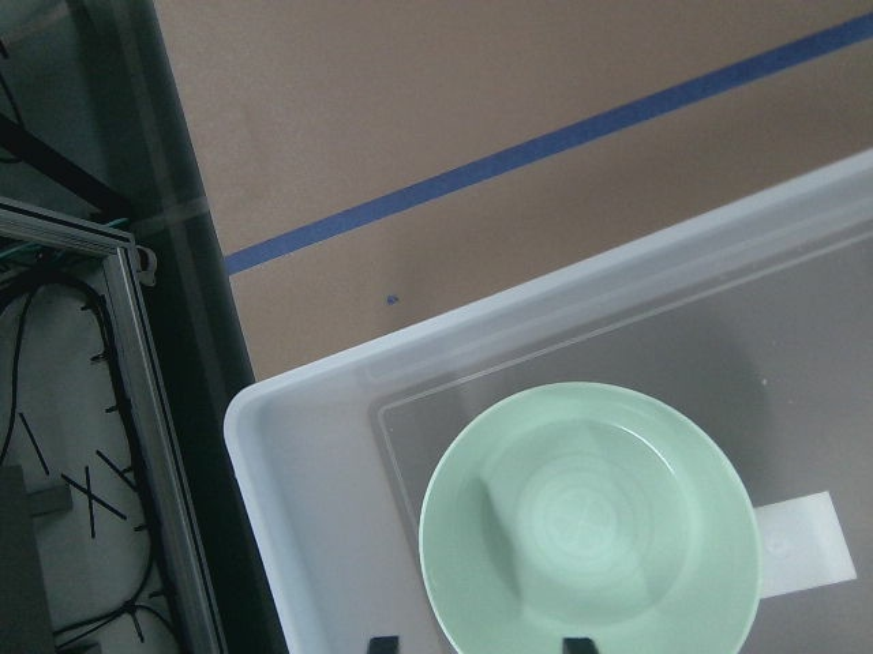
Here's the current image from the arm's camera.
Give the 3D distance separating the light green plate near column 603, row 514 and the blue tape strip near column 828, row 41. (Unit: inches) About 8.6 inches apart.
